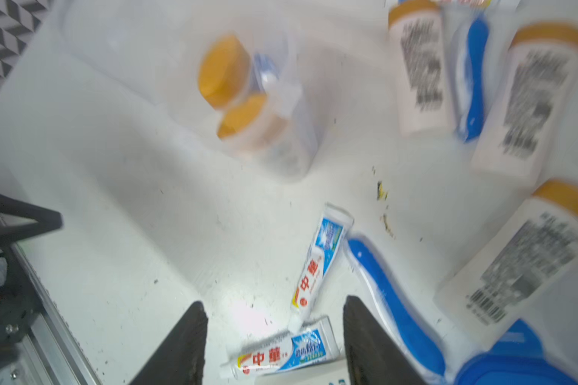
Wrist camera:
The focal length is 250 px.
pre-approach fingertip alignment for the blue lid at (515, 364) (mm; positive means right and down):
[172, 99]
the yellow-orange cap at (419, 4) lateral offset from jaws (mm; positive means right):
144
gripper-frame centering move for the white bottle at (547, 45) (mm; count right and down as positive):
[221, -83]
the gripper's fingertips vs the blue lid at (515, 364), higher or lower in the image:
higher
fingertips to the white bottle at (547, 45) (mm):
282
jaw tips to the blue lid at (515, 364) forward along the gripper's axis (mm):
36
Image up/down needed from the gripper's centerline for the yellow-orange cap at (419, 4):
up
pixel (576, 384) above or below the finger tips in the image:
below
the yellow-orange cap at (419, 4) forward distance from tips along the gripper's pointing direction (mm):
211
